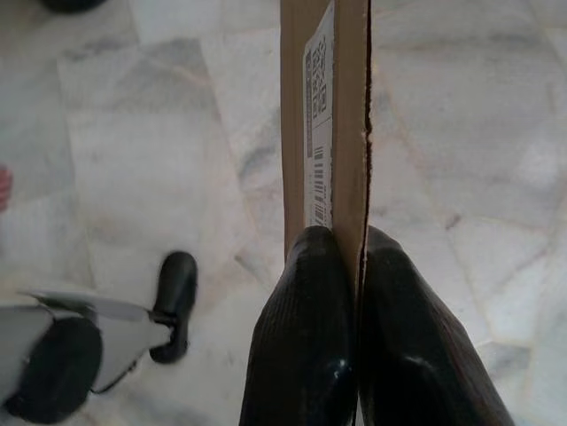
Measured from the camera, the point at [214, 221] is 27.2 in away.
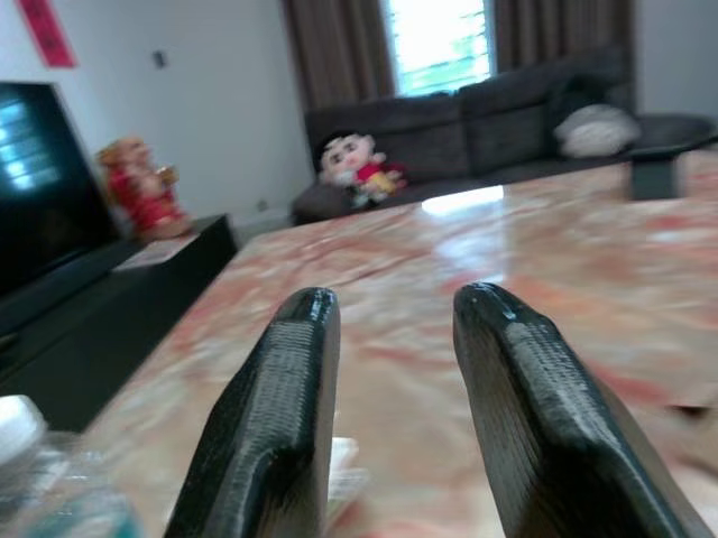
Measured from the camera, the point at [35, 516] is 7.4 in away.
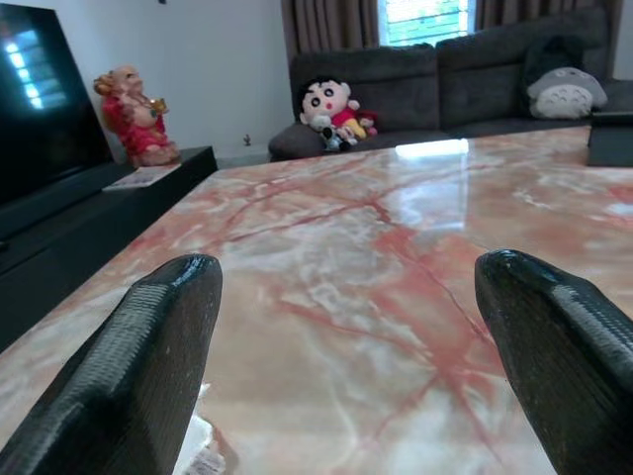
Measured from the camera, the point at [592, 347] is 2.4 in away.
